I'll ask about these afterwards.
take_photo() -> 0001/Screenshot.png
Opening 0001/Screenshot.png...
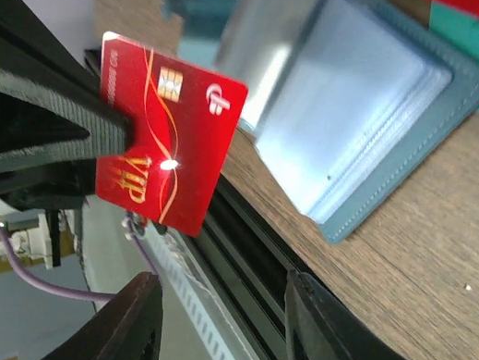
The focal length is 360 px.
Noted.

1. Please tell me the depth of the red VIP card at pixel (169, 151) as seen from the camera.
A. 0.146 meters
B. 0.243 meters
A
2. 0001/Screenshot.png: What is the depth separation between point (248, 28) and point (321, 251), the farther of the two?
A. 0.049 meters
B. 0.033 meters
B
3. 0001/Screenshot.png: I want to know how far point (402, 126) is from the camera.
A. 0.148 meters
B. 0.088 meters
A
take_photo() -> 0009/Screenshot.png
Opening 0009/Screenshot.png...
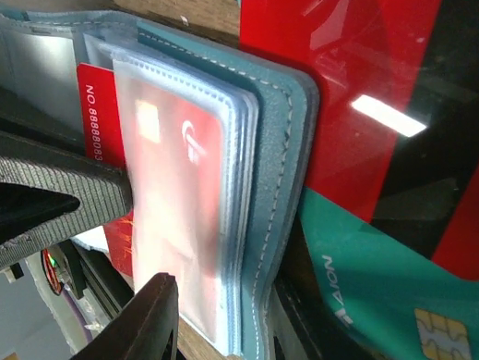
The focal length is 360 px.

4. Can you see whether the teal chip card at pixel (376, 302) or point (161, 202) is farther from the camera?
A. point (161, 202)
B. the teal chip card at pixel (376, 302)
A
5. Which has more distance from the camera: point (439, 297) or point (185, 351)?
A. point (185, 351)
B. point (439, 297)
A
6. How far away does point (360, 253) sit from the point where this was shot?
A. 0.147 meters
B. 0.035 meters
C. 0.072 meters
C
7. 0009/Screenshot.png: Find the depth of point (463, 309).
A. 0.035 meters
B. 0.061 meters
B
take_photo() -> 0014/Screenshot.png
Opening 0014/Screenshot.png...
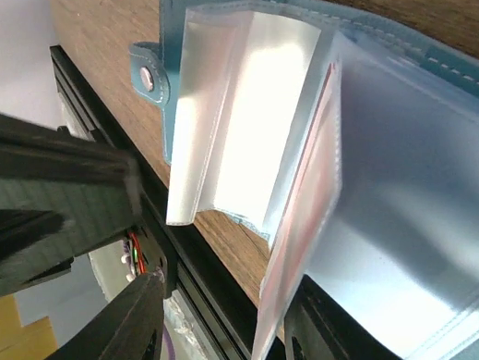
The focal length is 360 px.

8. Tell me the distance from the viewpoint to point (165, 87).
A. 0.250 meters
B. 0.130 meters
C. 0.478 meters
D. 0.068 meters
B
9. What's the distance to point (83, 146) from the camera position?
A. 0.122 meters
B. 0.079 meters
B
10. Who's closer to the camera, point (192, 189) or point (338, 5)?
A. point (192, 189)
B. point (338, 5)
B
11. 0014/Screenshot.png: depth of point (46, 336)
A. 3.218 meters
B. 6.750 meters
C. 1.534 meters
A
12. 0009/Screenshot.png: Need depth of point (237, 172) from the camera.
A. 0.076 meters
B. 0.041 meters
A
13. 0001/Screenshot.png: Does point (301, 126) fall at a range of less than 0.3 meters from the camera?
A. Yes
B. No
A
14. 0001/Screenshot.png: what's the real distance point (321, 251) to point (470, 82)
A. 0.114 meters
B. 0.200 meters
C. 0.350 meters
A
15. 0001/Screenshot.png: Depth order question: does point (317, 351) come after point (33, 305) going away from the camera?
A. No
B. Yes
A
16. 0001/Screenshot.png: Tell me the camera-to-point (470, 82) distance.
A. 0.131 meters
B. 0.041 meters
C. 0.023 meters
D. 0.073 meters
A
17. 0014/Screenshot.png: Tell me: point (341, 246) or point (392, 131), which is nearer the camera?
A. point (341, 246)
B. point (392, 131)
B
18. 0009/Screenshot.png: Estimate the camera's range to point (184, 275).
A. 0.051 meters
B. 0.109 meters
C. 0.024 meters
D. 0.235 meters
B
